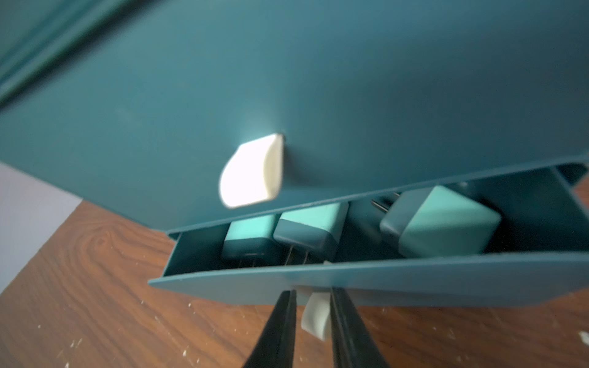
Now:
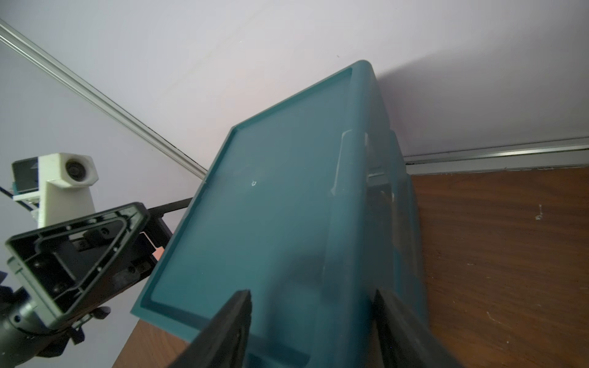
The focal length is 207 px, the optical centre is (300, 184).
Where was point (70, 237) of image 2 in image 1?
moved
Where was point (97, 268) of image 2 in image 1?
moved
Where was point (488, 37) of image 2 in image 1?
out of view
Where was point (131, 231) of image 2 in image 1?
moved
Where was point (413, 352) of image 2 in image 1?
on the gripper
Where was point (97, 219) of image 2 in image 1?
moved
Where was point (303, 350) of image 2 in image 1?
moved
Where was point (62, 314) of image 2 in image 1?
moved
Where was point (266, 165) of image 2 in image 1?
out of view
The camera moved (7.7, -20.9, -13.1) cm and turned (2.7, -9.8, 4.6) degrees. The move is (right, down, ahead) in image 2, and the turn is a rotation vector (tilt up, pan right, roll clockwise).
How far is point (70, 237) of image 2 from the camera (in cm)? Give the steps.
In image 1: it moved, so can't triangulate
Estimated depth ~ 16.2 cm
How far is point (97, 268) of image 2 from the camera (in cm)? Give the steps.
In image 1: it moved, so can't triangulate
Estimated depth ~ 16.0 cm
